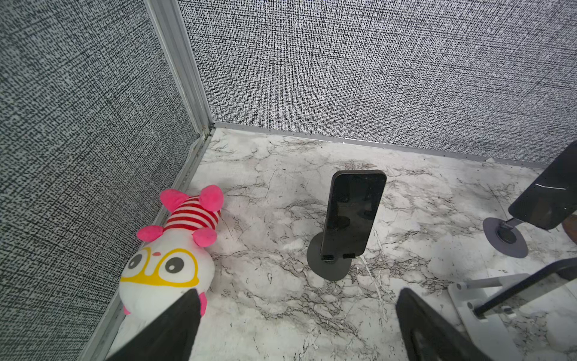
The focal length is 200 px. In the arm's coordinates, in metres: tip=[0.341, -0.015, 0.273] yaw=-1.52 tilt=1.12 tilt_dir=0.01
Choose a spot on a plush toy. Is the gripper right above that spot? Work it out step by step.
Plush toy: at (171, 267)
Spot straight below the gripper: (281, 334)
Gap right in the picture ≈ -0.154 m
Gap up in the picture ≈ 0.067 m
Picture right, in the arm's axes = (cos(yaw), sin(yaw)) = (cos(-1.52), sin(-1.52)) = (0.051, -0.999)
Picture up, in the arm's axes = (-sin(yaw), cos(yaw)) = (0.999, 0.051)
Move = gap right × picture right + gap up × picture up = -0.154 × (0.051, -0.999) + 0.067 × (0.999, 0.051) = (0.059, 0.157) m
Goal = tip + move = (0.341, -0.015) + (0.059, 0.157) = (0.400, 0.142) m
Distance to move = √(0.059² + 0.157²) = 0.168 m
Lined up (within 0.02 m)? 0.168 ≥ 0.02, so no
